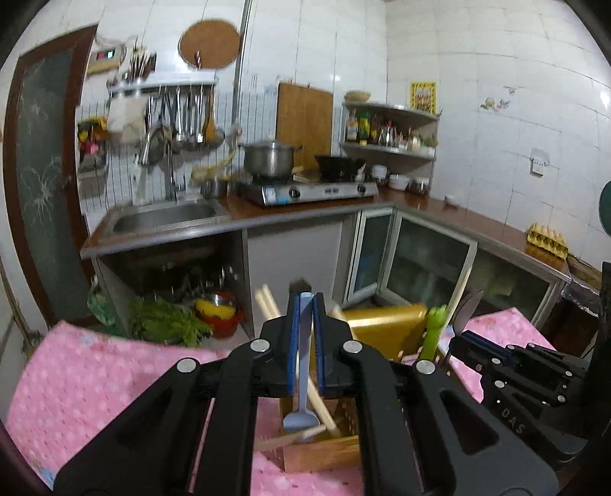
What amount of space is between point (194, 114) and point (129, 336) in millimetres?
1101

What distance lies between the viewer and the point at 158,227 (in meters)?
0.713

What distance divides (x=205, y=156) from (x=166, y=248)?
2.077ft

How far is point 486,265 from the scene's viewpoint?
940 millimetres

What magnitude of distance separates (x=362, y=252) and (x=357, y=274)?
0.497ft

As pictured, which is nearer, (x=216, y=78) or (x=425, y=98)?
(x=216, y=78)

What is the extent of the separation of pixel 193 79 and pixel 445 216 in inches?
60.71

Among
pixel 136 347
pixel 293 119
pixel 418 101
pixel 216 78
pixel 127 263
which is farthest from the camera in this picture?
pixel 418 101

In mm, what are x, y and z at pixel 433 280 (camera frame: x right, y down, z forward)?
(750, 217, 1224)

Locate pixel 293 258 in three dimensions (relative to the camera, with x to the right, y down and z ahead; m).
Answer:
(-0.058, 0.075, 1.128)

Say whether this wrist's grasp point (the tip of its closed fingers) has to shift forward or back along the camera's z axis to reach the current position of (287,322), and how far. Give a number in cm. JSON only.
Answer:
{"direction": "back", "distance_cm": 3.7}

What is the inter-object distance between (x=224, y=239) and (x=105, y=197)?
779 millimetres

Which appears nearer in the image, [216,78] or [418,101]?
[216,78]

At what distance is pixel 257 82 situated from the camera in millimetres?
1162

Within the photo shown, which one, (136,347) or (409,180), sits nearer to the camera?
(136,347)

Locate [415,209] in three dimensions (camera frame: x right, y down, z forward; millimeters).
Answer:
(617, -188, 1217)

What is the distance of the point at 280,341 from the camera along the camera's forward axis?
84mm

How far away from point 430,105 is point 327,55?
2.898ft

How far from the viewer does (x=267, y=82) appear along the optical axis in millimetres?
1195

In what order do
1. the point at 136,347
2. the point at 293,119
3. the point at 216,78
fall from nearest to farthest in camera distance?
the point at 136,347, the point at 216,78, the point at 293,119

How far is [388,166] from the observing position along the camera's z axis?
1.890 metres

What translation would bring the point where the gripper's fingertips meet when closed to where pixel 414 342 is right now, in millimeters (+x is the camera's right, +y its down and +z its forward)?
(101, 57, 56)

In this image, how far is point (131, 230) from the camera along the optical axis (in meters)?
0.716

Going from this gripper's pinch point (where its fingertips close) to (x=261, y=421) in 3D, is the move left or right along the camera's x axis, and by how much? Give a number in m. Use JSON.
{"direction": "left", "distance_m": 0.051}

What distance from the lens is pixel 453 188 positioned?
4.903 ft

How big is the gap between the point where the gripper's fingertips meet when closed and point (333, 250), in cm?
115.5

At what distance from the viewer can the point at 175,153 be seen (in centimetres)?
98.5
